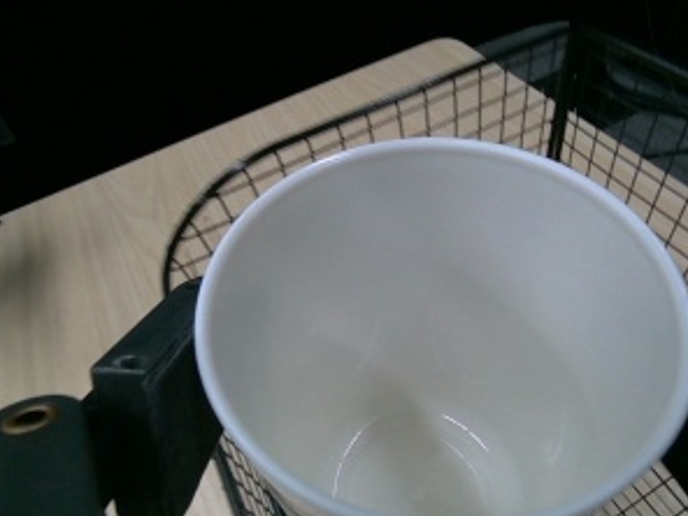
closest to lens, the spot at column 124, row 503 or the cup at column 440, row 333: the spot at column 124, row 503
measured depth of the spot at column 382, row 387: 11.9 cm
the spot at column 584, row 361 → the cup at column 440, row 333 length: 3.3 cm
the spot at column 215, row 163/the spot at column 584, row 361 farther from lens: the spot at column 215, row 163
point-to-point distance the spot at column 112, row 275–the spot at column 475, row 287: 35.4 cm
